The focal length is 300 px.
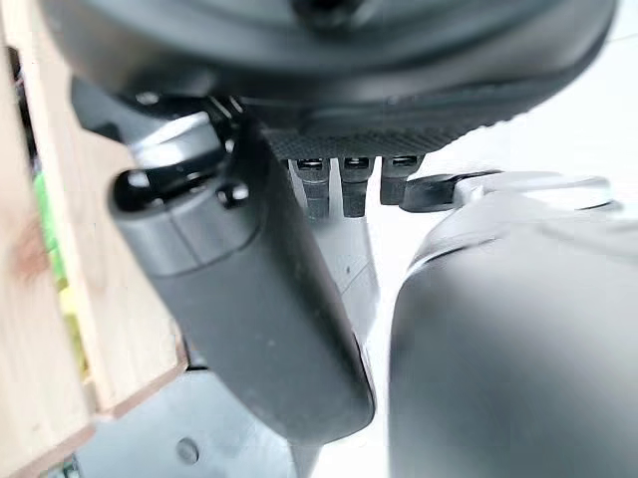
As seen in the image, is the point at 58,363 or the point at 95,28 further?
the point at 58,363

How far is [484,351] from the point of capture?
118 mm

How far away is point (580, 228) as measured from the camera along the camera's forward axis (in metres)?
0.135

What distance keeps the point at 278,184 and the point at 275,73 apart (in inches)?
0.87

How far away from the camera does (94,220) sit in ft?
0.763

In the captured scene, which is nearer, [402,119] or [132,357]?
[402,119]

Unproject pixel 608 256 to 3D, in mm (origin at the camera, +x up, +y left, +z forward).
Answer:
(-5, -146, 148)

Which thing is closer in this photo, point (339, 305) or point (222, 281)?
point (222, 281)

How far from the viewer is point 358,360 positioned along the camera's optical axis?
10.3 cm

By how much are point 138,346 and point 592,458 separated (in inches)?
11.20

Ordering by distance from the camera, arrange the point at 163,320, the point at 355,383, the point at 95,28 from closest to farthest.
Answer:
the point at 95,28, the point at 355,383, the point at 163,320

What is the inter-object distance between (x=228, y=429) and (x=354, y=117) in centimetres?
31.0

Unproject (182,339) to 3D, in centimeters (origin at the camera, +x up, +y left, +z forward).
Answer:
(-8.9, 12.9, 28.9)

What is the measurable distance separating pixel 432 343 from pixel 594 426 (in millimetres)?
56

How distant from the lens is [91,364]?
22.0cm

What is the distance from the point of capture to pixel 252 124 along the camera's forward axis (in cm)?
6.2

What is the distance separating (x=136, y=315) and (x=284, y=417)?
212mm

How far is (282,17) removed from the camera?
0.150 ft

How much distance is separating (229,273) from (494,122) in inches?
2.69

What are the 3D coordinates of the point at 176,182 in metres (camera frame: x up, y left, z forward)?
(0.013, 0.028, 0.061)

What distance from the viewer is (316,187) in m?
0.151

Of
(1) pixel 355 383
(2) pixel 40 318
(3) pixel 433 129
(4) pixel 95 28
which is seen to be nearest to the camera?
(4) pixel 95 28

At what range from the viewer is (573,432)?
0.088 metres
